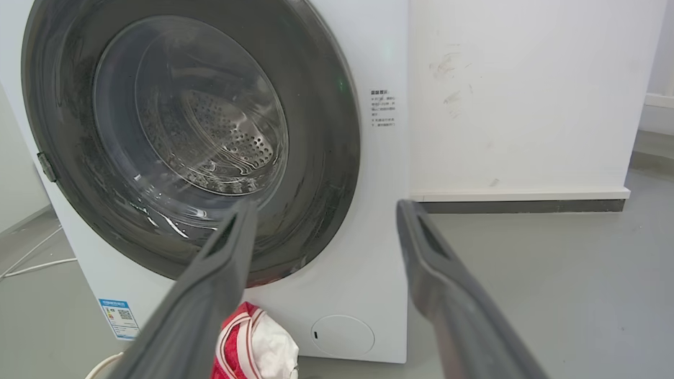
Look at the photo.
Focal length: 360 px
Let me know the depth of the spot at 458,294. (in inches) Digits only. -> 3.1
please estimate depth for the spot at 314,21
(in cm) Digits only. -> 36.4
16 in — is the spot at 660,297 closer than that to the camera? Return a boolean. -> false
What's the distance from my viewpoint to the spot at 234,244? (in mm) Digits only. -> 91
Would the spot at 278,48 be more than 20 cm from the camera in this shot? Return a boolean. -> true
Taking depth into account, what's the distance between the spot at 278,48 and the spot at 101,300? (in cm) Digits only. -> 62.6
